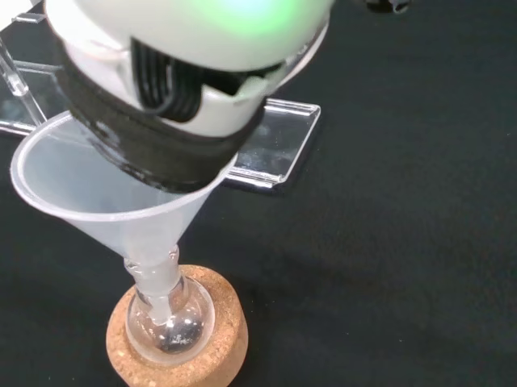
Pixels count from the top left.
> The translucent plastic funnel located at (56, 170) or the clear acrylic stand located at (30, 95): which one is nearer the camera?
The translucent plastic funnel.
